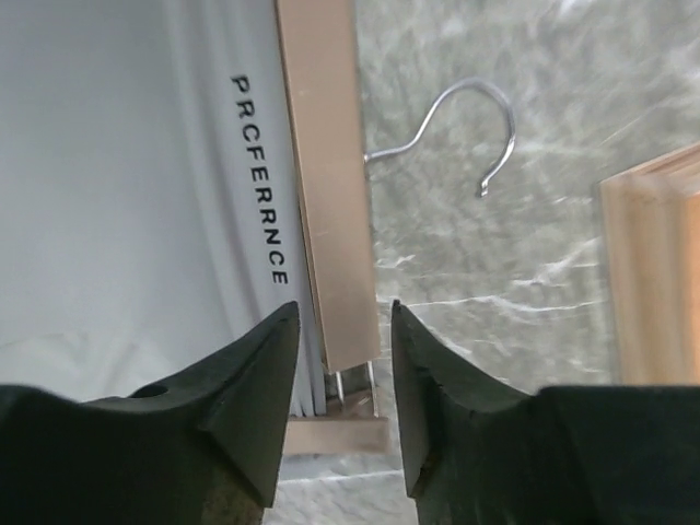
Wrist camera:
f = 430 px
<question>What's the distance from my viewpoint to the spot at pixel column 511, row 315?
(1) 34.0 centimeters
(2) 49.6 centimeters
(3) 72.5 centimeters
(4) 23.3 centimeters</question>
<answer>4</answer>
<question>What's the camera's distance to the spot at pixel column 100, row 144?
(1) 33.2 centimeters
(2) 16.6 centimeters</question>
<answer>2</answer>
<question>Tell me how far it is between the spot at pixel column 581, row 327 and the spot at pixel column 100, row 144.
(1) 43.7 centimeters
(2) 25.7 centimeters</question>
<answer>2</answer>
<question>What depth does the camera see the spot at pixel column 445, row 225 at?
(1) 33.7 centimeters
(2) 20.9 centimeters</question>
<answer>2</answer>
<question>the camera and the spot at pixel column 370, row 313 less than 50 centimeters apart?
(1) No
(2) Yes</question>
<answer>2</answer>
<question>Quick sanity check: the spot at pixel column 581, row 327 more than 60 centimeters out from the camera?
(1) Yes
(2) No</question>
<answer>2</answer>
